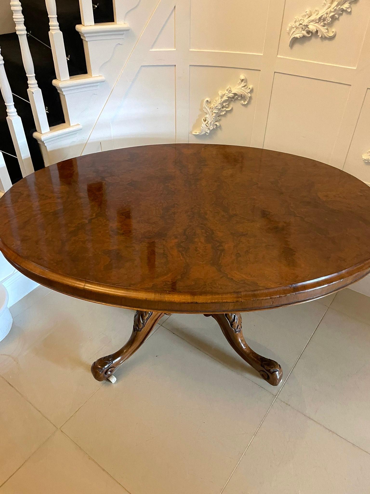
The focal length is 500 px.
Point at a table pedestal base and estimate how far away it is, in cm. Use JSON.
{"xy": [226, 327], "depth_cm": 196.5}
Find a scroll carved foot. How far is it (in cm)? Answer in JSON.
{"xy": [128, 347], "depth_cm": 199.0}
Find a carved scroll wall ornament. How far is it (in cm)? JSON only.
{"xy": [223, 105], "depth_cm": 229.1}
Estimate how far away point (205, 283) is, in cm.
134.8
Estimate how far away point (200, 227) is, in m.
1.54
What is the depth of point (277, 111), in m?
2.21
